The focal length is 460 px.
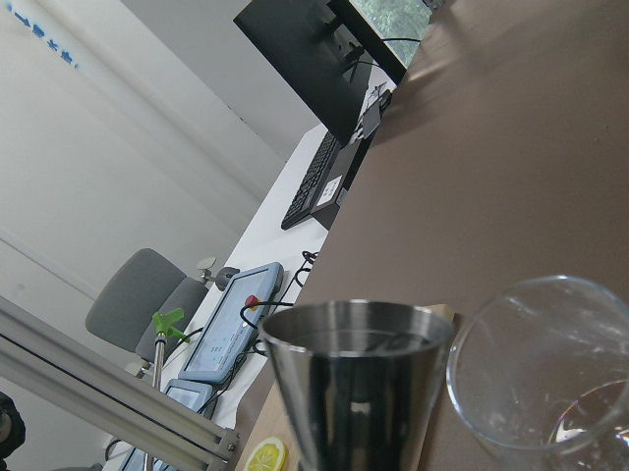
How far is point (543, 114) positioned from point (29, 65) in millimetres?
2562

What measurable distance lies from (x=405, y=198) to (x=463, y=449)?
0.377 m

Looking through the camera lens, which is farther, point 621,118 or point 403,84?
point 403,84

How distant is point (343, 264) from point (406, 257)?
0.129 m

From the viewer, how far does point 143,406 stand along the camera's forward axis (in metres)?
0.509

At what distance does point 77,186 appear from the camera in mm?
2350

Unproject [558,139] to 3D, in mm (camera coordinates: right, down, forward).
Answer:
(267, -108, 499)

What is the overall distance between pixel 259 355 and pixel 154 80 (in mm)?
1874

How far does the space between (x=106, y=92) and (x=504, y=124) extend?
227.8 centimetres

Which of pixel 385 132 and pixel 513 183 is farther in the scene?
pixel 385 132

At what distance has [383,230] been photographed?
656 mm

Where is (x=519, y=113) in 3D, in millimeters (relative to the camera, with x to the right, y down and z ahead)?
(262, -160, 585)

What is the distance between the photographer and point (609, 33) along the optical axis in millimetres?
547

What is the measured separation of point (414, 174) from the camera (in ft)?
2.259

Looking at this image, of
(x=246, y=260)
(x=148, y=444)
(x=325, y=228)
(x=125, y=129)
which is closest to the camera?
(x=148, y=444)

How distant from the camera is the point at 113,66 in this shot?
2310 mm

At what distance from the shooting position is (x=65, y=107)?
2376 mm

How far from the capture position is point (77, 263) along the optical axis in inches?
89.45

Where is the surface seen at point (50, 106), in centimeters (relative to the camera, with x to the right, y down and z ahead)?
(-135.5, -67.6, 233.4)

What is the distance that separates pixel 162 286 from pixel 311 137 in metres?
0.993

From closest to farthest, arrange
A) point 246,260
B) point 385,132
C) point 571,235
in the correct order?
point 571,235, point 385,132, point 246,260

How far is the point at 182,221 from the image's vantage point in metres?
2.673
